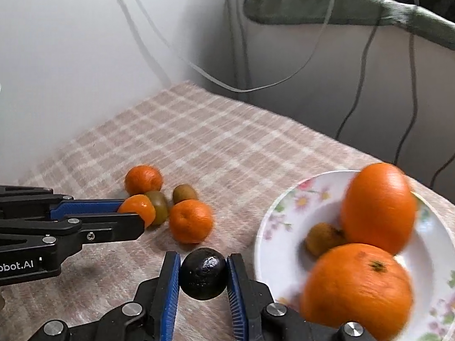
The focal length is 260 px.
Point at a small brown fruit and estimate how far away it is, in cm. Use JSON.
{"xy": [322, 239], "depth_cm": 17.4}
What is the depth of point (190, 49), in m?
0.464
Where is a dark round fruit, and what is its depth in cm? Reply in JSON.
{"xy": [203, 274], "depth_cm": 11.1}
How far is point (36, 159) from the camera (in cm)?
37.0
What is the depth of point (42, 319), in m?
0.176
